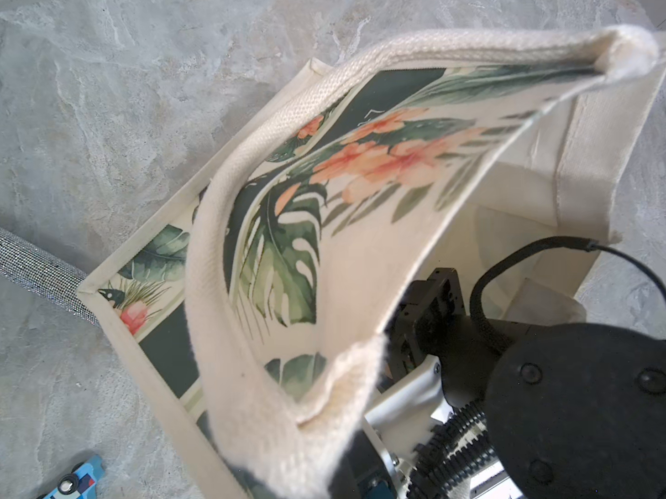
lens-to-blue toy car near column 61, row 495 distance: 25.0cm
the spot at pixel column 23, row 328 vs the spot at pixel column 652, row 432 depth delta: 21.4cm
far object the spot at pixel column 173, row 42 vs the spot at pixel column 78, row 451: The spot at pixel column 173, row 42
